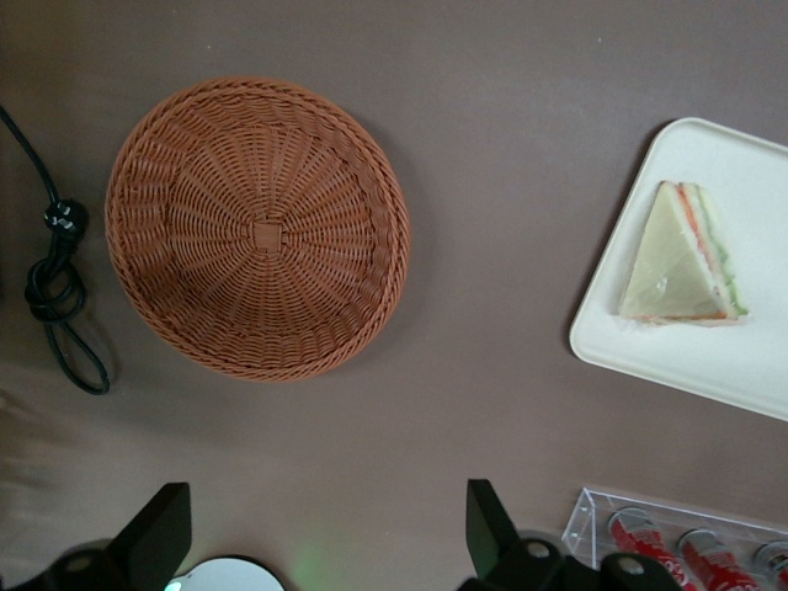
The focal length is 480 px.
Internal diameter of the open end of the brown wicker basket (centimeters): 27.3
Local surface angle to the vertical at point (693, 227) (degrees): 29
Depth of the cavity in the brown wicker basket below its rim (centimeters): 4.4
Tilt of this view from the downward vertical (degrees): 17
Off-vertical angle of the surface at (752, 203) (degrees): 90
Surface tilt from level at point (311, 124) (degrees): 58
